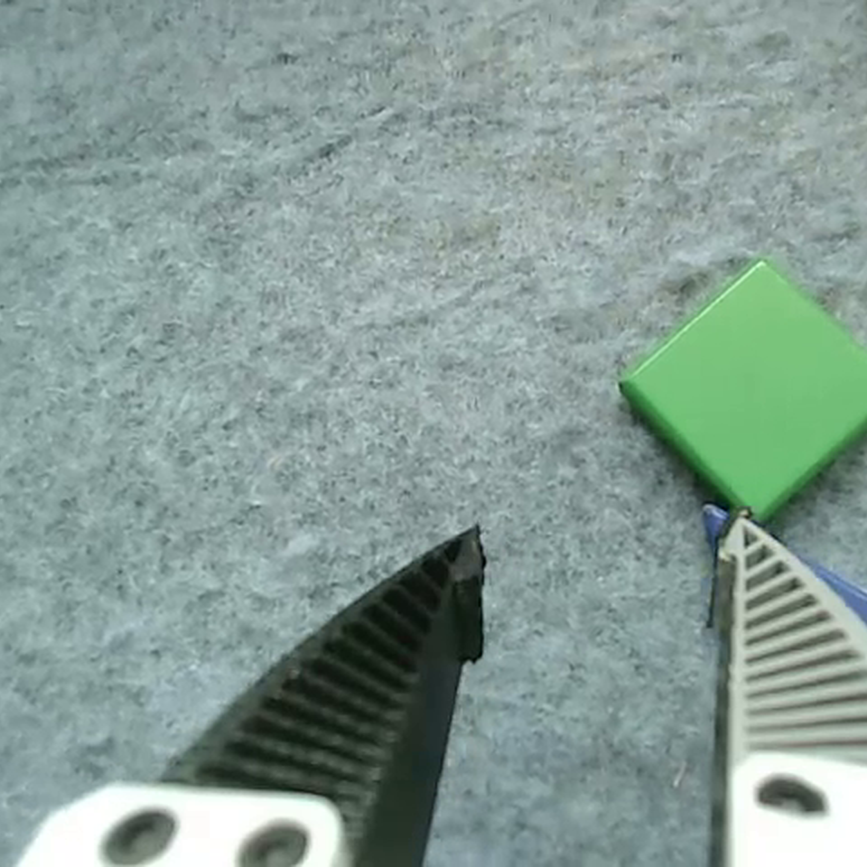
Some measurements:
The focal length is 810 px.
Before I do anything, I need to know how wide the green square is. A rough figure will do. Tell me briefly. The green square: about 4 centimeters.
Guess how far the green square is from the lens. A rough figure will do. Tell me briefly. Roughly 14 centimeters.
